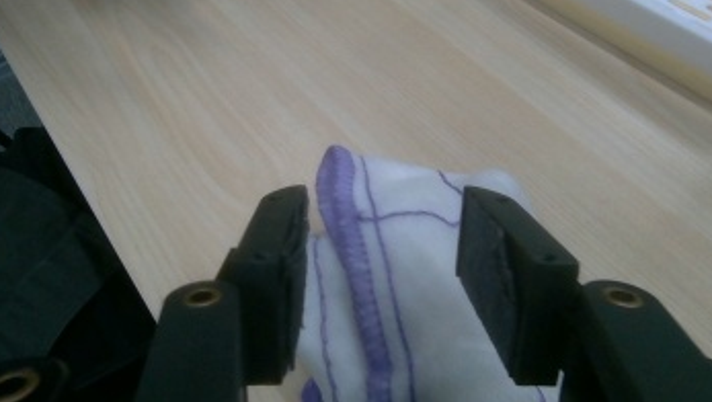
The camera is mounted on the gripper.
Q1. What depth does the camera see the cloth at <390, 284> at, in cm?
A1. 15.8 centimetres

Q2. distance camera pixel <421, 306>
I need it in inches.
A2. 6.0 inches

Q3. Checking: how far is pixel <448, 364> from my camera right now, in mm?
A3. 141 millimetres

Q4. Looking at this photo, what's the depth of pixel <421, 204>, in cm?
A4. 17.6 centimetres

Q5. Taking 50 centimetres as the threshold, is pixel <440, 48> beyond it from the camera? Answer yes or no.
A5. No

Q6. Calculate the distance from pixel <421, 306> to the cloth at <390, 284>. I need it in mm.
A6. 13 millimetres

